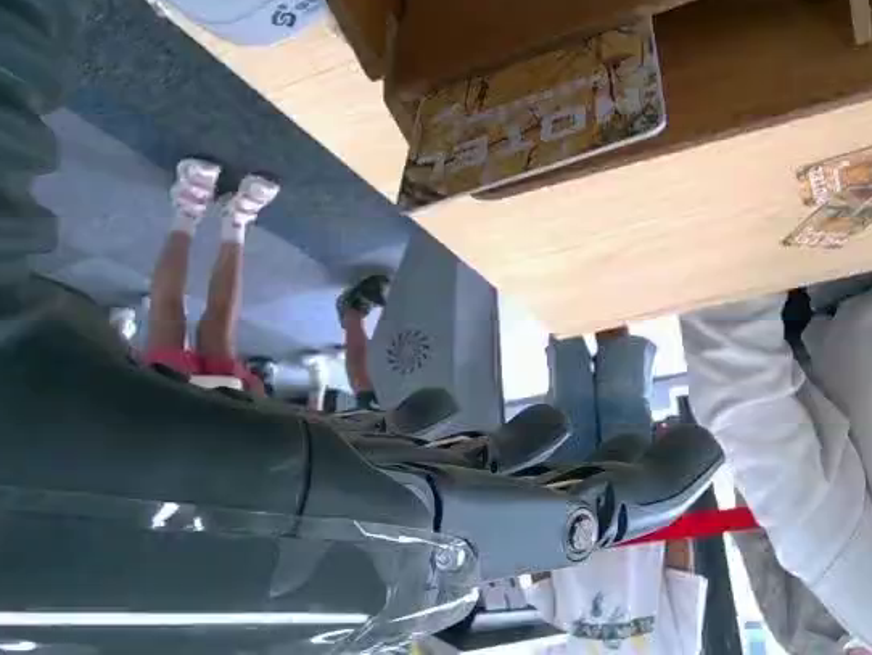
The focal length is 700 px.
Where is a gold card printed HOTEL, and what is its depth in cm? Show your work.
Pixel: (538, 111)
Opposite edges: (407, 158), (660, 72)
Size in pixels = sqrt((660 - 407)^2 + (158 - 72)^2) = 267 px
True size: about 5.4 cm
Depth = focal length * true size / size in pixels = 700 * 5.4 / 267 = 14.2 cm
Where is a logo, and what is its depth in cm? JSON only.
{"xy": [283, 18], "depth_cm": 26.0}
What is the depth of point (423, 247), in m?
1.45
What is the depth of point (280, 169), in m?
1.63
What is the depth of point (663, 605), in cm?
156.5
